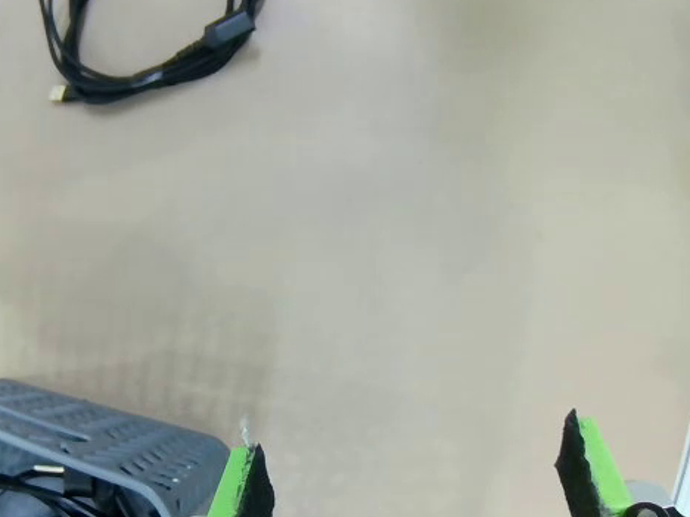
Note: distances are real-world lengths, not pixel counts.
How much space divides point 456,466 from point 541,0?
0.318 meters

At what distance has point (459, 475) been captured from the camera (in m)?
0.304

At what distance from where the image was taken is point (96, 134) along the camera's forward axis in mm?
345

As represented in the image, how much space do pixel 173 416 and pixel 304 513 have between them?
4.14 inches

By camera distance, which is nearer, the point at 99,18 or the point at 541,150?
the point at 541,150

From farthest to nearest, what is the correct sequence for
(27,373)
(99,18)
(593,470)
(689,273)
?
1. (99,18)
2. (27,373)
3. (689,273)
4. (593,470)

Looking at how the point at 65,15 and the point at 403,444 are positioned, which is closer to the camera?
the point at 403,444

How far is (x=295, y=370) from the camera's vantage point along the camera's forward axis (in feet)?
1.045

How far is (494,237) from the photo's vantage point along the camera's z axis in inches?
12.53

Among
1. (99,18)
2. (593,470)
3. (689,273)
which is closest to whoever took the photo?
(593,470)

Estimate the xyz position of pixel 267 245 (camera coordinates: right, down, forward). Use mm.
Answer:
(-48, -8, 328)

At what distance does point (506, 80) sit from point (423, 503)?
0.273 m

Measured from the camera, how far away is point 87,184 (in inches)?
13.47

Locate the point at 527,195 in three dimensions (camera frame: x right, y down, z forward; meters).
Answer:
(0.114, -0.040, 0.319)

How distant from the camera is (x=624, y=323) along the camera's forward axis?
307 mm

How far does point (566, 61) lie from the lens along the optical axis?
0.326 m

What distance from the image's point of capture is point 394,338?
0.316m

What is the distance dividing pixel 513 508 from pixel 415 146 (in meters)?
0.235

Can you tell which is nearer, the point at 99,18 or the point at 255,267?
the point at 255,267

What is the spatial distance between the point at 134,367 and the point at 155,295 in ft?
0.165

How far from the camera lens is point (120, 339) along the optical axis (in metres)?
0.329

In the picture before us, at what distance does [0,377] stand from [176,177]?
20.3cm

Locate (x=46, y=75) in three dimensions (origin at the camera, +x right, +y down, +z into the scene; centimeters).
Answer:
(-22.9, -14.7, 35.5)
